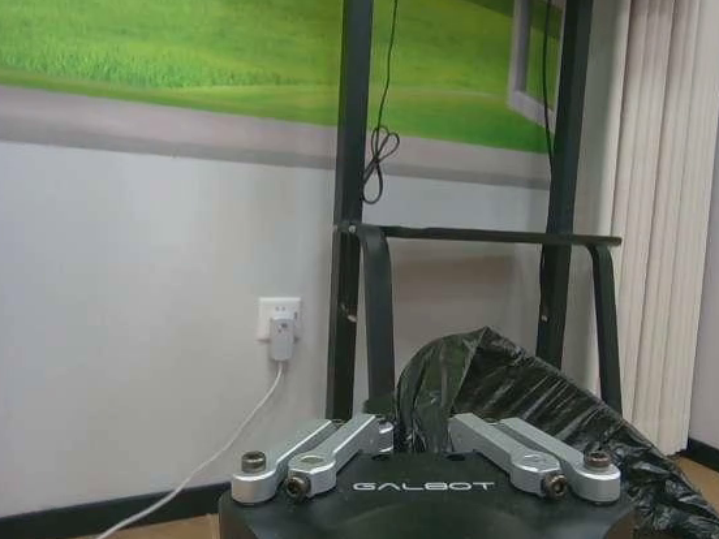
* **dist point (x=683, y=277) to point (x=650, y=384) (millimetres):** 284
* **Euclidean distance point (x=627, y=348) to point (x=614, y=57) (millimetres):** 672
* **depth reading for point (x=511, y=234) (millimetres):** 857
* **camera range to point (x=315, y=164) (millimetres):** 1037
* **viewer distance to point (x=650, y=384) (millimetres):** 1255
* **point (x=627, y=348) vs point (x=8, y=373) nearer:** point (x=8, y=373)
